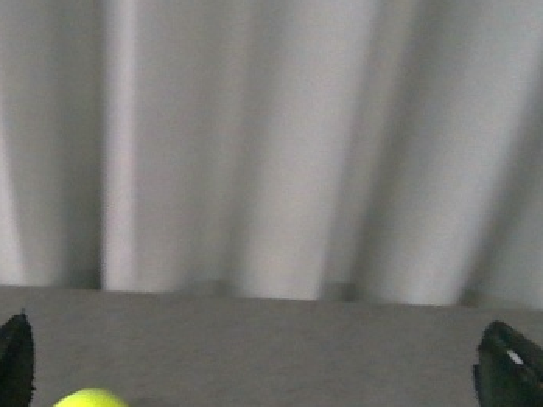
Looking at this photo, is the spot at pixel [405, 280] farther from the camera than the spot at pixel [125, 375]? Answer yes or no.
yes
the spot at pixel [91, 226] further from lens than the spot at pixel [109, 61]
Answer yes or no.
yes
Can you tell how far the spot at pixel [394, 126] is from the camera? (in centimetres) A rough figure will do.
approx. 63 cm
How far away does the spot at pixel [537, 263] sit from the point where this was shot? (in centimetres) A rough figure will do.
approx. 73 cm
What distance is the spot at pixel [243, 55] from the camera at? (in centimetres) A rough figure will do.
approx. 55 cm
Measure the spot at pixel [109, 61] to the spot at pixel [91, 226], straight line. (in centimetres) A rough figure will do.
approx. 20 cm
